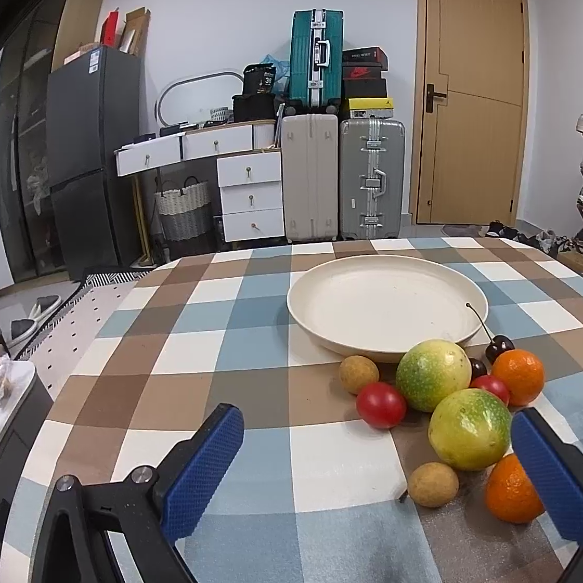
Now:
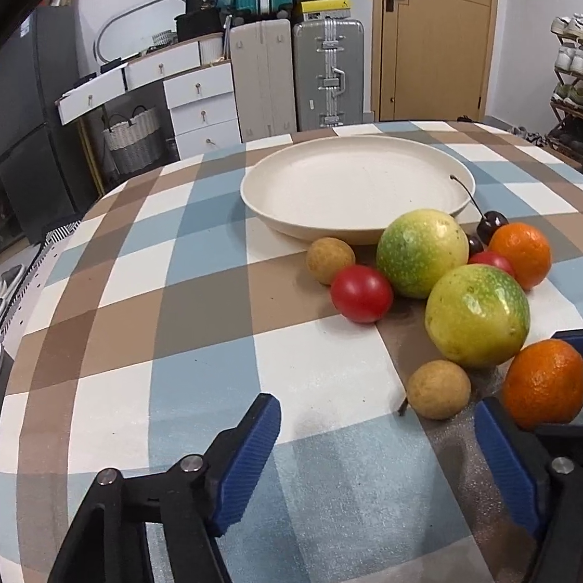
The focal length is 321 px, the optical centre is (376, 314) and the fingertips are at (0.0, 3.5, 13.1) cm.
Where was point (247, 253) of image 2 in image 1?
[289, 356]
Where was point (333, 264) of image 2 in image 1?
[360, 379]
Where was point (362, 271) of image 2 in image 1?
[383, 387]
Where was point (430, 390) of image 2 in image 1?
[425, 485]
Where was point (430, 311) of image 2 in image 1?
[432, 425]
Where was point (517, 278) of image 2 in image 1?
[511, 398]
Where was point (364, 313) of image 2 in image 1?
[382, 421]
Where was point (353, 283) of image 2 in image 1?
[375, 396]
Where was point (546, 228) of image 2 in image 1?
[551, 346]
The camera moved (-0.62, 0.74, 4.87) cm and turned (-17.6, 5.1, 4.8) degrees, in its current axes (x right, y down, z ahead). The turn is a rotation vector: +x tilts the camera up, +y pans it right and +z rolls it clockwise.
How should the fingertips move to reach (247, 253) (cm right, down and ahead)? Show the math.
Same point in image 1: (289, 356)
Lens distortion: too large to triangulate
Depth by eye ~ 24.7 cm
Right of the camera ~ -10.6 cm
Down from the camera ~ -5.1 cm
From the fingertips = (right, down, depth) - fingertips = (-10.6, -5.1, 24.7) - (0.0, 3.5, 13.1) = (-10.6, -8.6, 11.6) cm
Would the fingertips close on that exact spot? no
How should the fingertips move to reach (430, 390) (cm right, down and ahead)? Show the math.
Same point in image 1: (425, 485)
Lens distortion: too large to triangulate
Depth by eye ~ 14.1 cm
Right of the camera = (x - centre x) * depth / focal length = (430 - 376) * 14.1 / 321 = 2.4 cm
Down from the camera = (y - centre y) * depth / focal length = (390 - 314) * 14.1 / 321 = 3.3 cm
From the fingertips = (right, down, depth) - fingertips = (2.4, 3.3, 14.1) - (0.0, 3.5, 13.1) = (2.4, -0.2, 1.0) cm
Would the fingertips close on that exact spot? maybe
